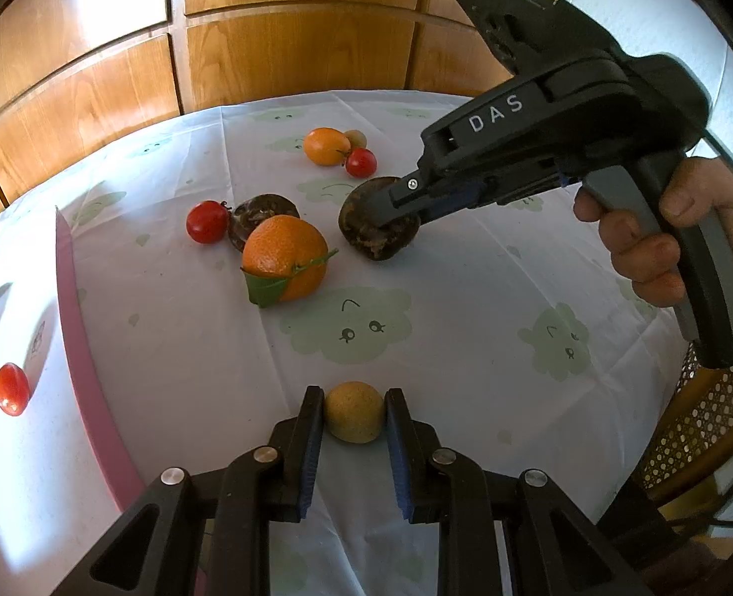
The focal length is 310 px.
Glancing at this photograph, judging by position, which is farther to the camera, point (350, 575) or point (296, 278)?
point (296, 278)

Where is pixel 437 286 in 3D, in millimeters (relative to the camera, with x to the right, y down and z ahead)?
(40, -7, 172)

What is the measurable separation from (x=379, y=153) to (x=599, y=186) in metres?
0.219

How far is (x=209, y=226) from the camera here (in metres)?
0.161

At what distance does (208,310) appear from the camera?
142mm

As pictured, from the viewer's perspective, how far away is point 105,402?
0.100m

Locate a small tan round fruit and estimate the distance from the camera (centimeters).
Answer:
(354, 420), 10.2 centimeters

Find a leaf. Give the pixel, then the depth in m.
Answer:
(265, 289), 0.131 m

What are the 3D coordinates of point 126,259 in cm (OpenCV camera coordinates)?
(-15.7, -2.8, 15.6)

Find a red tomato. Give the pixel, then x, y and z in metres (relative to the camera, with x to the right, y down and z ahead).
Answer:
[207,222], at (-0.093, -0.046, 0.161)

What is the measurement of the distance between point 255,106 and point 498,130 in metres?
0.380

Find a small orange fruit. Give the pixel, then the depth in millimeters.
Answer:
(327,145), 231 millimeters

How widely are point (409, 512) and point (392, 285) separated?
0.122 metres

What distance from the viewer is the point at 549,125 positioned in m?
0.069

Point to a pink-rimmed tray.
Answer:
(73, 307)

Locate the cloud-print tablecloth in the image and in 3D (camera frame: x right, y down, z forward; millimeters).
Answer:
(454, 287), at (51, -6, 174)

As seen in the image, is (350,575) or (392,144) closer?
(350,575)

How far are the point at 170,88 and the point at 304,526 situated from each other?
0.508 meters

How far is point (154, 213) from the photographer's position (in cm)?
18.7

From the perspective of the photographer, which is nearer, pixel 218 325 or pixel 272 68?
pixel 218 325

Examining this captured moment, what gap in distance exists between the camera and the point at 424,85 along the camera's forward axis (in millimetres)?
469

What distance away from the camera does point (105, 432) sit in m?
0.087

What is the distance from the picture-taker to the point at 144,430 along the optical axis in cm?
9.8
